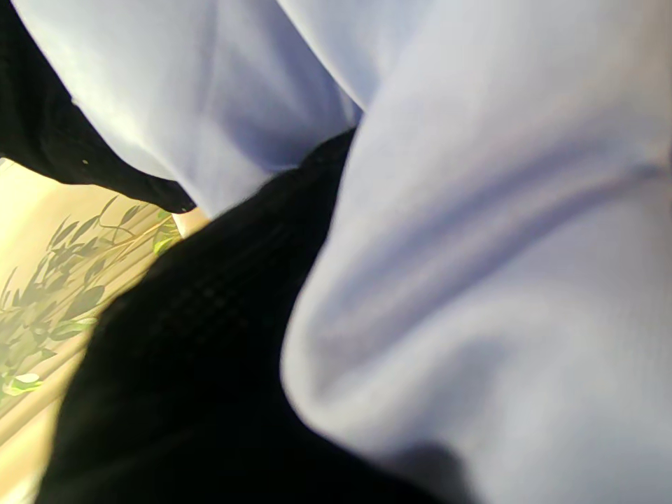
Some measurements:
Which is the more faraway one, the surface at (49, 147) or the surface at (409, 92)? surface at (49, 147)
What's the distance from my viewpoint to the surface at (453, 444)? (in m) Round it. 0.06
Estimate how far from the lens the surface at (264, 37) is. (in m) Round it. 0.07
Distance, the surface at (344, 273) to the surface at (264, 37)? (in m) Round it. 0.05
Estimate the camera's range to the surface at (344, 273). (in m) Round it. 0.06
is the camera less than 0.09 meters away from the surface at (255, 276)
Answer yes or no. yes
